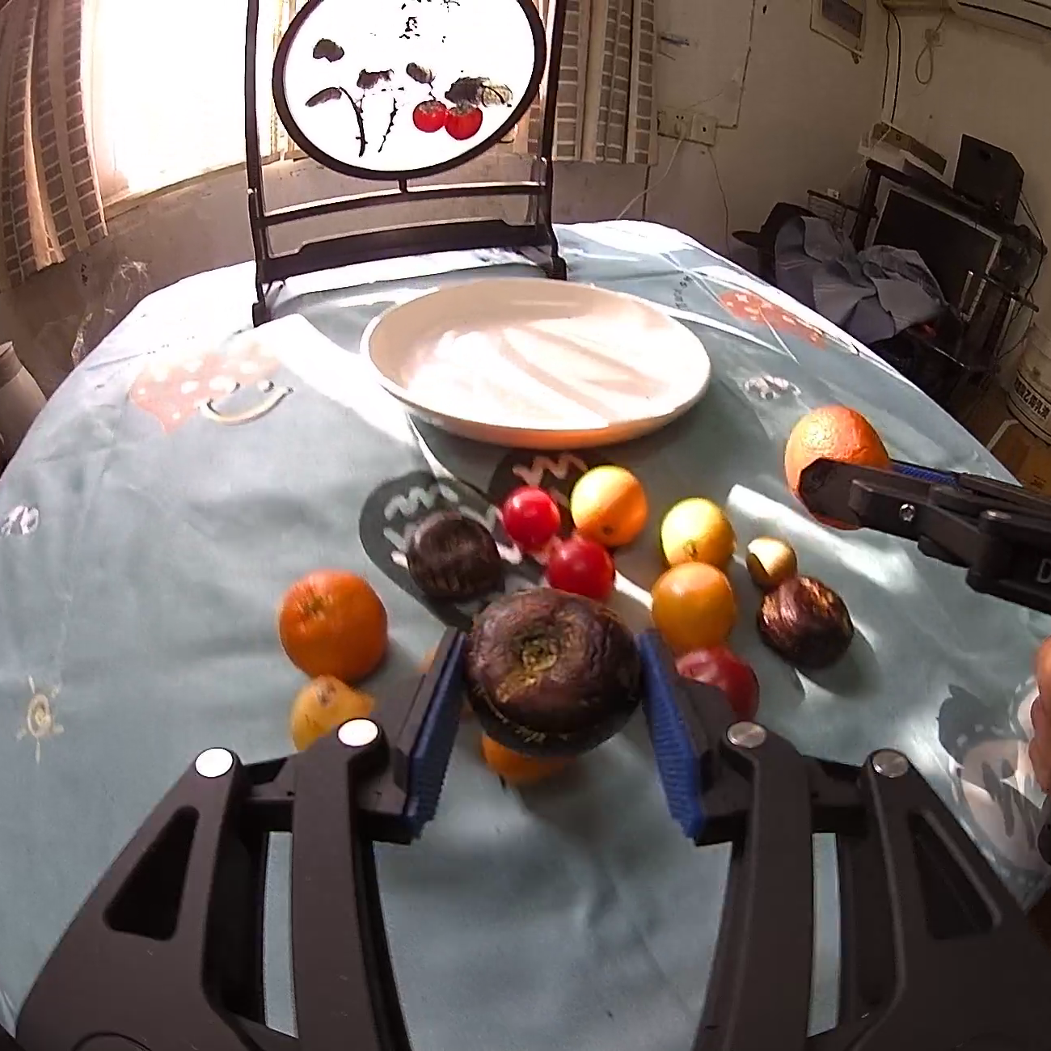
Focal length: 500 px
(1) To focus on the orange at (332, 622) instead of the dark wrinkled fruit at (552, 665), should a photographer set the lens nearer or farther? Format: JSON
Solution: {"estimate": "farther"}
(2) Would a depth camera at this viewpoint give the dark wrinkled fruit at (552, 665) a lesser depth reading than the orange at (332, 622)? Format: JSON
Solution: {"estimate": "yes"}
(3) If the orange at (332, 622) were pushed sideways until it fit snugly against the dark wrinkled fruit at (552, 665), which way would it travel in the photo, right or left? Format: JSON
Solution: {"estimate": "right"}
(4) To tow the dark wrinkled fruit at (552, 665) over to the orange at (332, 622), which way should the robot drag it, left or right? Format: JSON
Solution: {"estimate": "left"}
